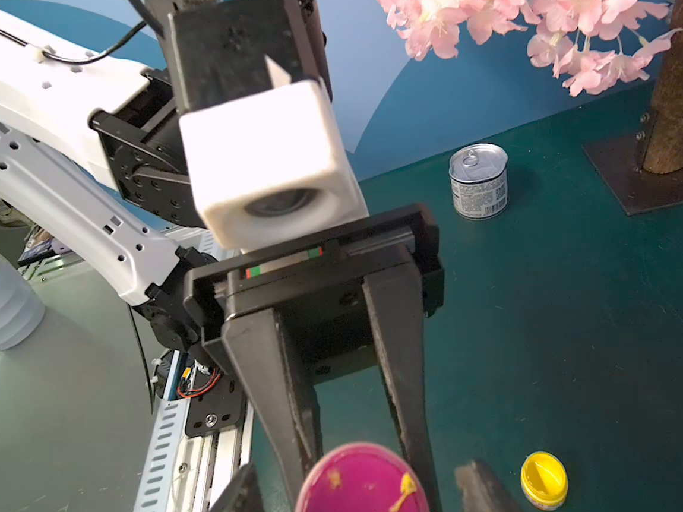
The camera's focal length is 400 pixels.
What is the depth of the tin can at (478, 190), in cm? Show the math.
Physical size ≈ 9.8 cm
Edge pixels: (478, 144), (478, 219)
Size in the image = 219 − 144 = 75 px
Distance from the camera = focal length × physical size / size in the image = 400 × 9.8 / 75 = 52.3 cm
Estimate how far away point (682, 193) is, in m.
0.47
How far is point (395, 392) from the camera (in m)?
0.13
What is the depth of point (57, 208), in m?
0.34
